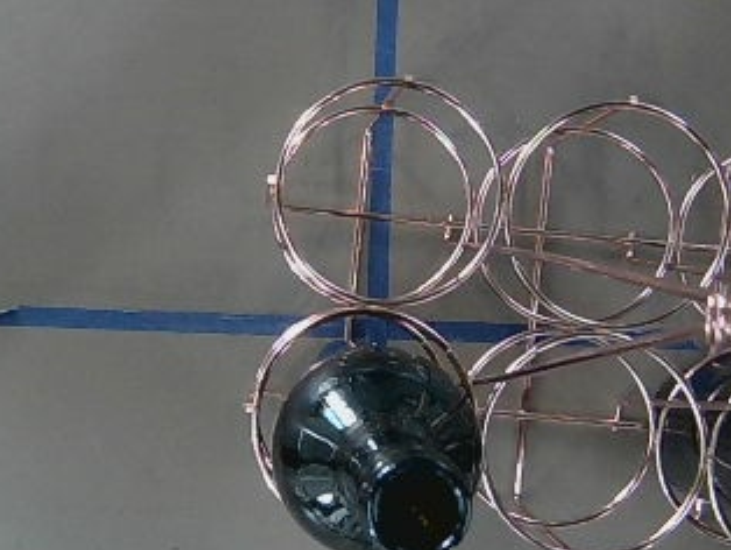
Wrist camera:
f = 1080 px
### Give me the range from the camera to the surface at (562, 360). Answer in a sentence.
I'd say 521 mm.

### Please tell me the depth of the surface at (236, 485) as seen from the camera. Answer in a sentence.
It's roughly 517 mm from the lens.

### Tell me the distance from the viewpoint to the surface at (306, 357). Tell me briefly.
Around 520 mm.

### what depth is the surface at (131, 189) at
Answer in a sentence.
I'd say 515 mm.

